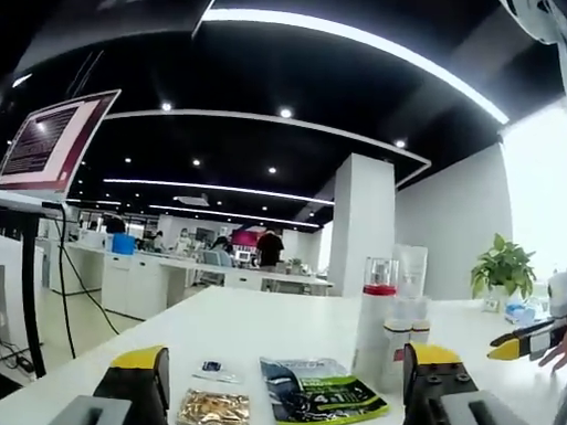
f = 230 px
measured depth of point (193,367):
23 centimeters.
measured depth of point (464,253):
219 centimeters.
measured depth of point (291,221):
501 centimeters.
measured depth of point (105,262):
210 centimeters.
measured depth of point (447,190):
272 centimeters.
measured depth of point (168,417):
12 centimeters.
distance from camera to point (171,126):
299 centimeters.
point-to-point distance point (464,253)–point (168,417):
311 centimeters.
